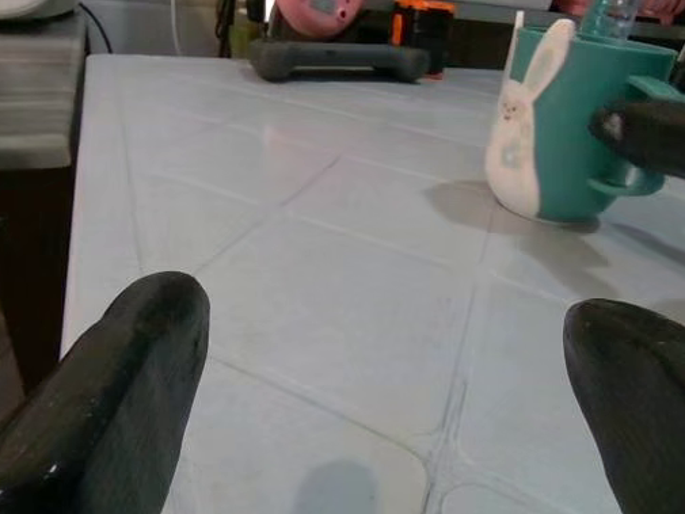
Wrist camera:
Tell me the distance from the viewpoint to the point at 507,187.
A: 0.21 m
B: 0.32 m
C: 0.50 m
B: 0.32 m
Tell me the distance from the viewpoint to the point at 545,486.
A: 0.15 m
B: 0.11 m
A: 0.15 m
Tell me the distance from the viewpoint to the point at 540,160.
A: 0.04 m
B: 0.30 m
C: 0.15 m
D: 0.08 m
B: 0.30 m
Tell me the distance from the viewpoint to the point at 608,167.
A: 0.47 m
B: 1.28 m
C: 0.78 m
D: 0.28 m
D: 0.28 m
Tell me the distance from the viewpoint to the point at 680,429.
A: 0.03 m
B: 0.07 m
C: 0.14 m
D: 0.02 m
B: 0.07 m
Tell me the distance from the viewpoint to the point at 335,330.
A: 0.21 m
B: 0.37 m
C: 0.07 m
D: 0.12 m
A: 0.21 m
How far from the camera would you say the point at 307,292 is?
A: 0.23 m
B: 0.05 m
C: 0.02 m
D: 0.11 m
A: 0.23 m
